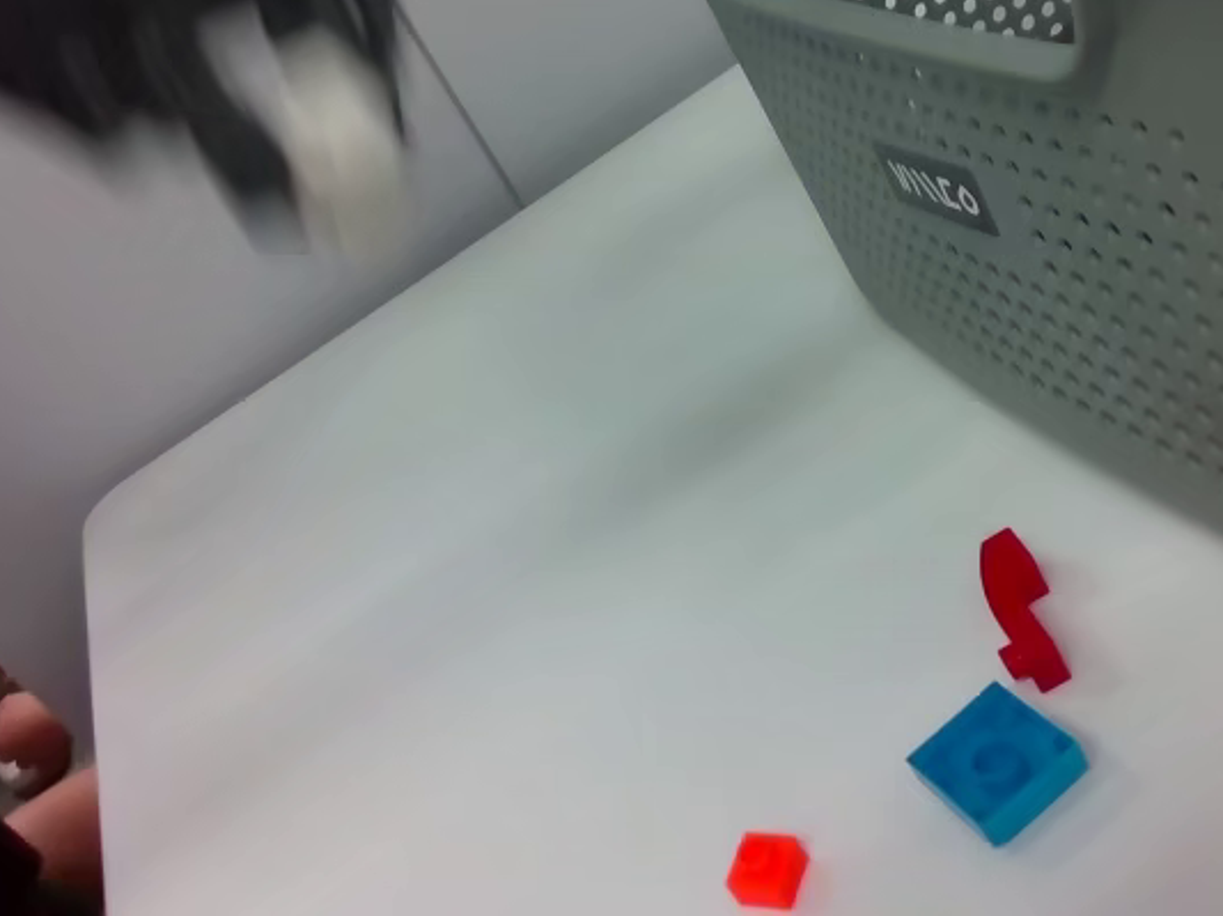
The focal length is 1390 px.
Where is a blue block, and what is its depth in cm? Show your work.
Position in the image: (999, 761)
Edges: (954, 807), (1043, 717)
Span in pixels = sqrt((1043 - 954)**2 + (807 - 717)**2) = 127 px
Real span ~ 3.2 cm
Depth = focal length * real span / span in pixels = 1390 * 3.2 / 127 = 35.0 cm
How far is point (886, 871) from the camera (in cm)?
34.9
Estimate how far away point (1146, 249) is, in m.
0.31
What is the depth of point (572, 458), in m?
0.57
